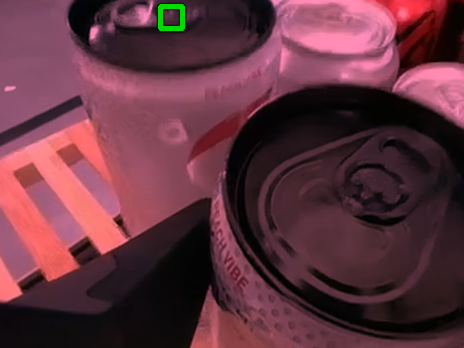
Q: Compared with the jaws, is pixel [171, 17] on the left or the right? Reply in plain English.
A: Left, as far as I can tell.
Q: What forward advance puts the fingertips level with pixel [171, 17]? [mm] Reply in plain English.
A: 16 millimetres forward.
